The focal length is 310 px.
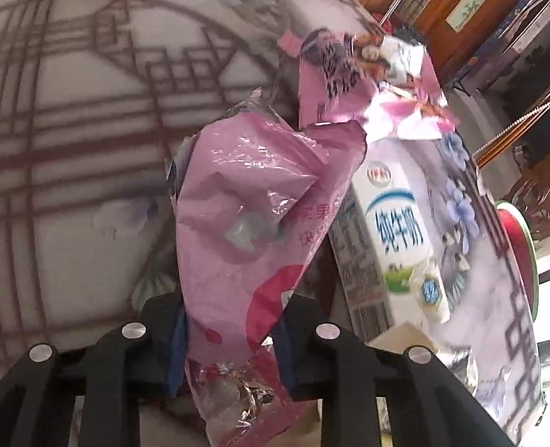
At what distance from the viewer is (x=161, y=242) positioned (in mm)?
156

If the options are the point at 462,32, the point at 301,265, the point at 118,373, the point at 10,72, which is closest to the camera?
the point at 118,373

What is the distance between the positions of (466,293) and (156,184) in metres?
0.264

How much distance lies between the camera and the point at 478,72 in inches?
77.18

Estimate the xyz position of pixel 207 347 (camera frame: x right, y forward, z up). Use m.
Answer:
(-0.020, 0.092, -0.040)

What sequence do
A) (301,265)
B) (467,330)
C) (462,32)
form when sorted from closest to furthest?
(301,265)
(467,330)
(462,32)

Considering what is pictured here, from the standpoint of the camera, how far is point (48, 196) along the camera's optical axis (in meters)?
0.138

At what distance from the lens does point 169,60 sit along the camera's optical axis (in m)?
0.203

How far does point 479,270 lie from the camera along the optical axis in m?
0.253

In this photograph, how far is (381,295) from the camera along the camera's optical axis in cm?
15.4

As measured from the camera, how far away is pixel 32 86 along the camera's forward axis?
0.152 m

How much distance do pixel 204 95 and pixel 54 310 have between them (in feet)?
0.559

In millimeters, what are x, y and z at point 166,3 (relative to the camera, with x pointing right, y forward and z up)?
(-99, 230, 213)

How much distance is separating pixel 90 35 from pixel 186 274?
0.230 metres

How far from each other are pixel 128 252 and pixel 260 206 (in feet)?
0.308

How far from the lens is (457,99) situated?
2106mm

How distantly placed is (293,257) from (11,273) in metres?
0.145

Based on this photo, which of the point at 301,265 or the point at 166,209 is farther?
the point at 166,209

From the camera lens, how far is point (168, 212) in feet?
0.536

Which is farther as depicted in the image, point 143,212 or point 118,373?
point 143,212

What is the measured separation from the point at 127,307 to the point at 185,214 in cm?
7.9

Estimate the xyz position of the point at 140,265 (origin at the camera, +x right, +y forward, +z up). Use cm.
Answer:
(-6.9, 14.8, -2.3)
